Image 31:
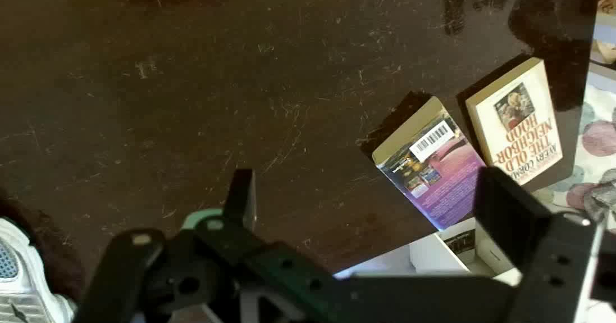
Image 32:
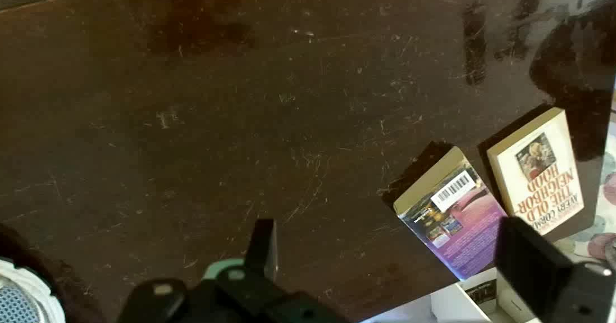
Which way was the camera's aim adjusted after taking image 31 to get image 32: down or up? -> up
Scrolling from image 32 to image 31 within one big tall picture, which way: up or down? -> down
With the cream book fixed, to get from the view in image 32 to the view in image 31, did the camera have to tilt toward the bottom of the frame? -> yes
